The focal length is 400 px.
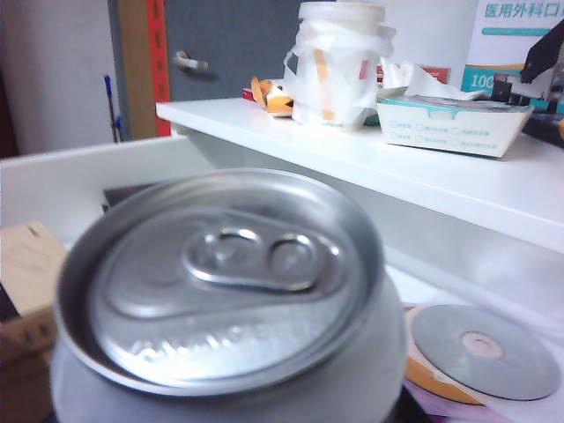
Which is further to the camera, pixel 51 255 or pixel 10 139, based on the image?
pixel 10 139

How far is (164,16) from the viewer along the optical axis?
1478 mm

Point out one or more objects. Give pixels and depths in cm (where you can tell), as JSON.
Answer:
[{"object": "disc", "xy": [485, 352]}, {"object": "brown box", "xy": [26, 265], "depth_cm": 32.8}, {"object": "bag", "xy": [339, 62], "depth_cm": 41.2}]

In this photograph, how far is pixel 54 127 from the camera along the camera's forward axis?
194.2cm

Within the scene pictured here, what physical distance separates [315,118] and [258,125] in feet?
0.217

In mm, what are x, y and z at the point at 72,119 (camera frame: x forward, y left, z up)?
(1992, 1060, 449)

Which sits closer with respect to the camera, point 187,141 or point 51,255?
point 51,255

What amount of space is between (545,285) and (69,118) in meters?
2.138

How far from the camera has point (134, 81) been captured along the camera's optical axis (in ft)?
5.451

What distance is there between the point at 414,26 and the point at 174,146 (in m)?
0.708

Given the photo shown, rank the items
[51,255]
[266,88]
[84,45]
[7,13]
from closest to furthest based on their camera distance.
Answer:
1. [51,255]
2. [266,88]
3. [7,13]
4. [84,45]

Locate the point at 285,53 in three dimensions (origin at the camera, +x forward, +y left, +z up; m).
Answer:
(1.200, 0.003, 0.468)

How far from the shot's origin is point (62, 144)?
1.990 metres

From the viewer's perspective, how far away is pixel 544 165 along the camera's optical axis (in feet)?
1.146

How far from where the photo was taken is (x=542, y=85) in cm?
50.4

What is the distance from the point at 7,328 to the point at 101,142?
2.062 m

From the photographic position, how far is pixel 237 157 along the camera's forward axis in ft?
2.092

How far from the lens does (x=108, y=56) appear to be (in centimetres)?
201.1
